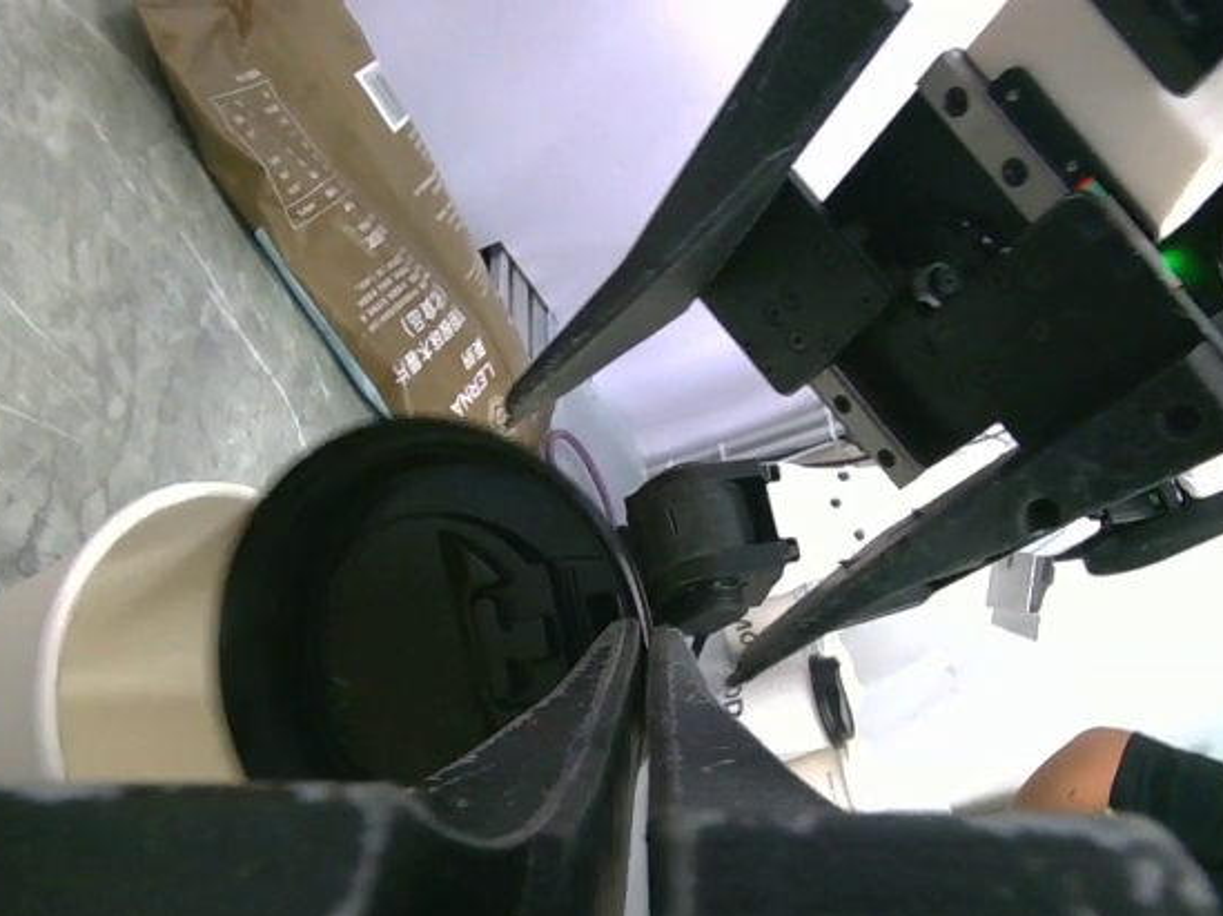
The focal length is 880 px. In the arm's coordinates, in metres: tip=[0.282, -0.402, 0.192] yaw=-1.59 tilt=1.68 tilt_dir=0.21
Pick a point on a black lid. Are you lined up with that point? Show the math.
Black lid: at (422, 580)
Going straight down, the gripper lands at: (273, 771)
Error right in the image ≈ -0.013 m (as if seen from straight overhead; perspective puts the point's pixel right of the landing spot)
Error up in the image ≈ 0.026 m
Image right, in the arm's axes = (cos(yaw), sin(yaw)) = (cos(-1.59), sin(-1.59)) = (-0.019, -1.000)
Image up, in the arm's axes = (-sin(yaw), cos(yaw)) = (1.000, -0.019)
Move = error right × image right + error up × image up = -0.013 × (-0.019, -1.000) + 0.026 × (1.000, -0.019) = (0.026, 0.013) m
Target = tip + move = (0.282, -0.402) + (0.026, 0.013) = (0.308, -0.389) m
Distance to move = √(0.026² + 0.013²) = 0.029 m
Lined up (within 0.02 m)? 0.029 ≥ 0.02, so no
